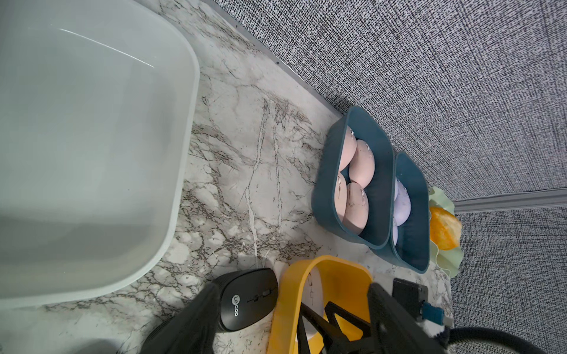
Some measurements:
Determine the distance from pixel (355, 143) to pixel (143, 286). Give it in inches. About 15.6 inches, straight-line.
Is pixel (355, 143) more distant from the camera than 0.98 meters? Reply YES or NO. NO
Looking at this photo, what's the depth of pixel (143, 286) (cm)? It's about 20.2 centimeters away.
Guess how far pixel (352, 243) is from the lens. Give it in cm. It's about 39.6 centimeters away.
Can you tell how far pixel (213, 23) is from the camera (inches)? The depth is 12.2 inches.
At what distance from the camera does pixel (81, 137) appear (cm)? About 19.6 centimeters.
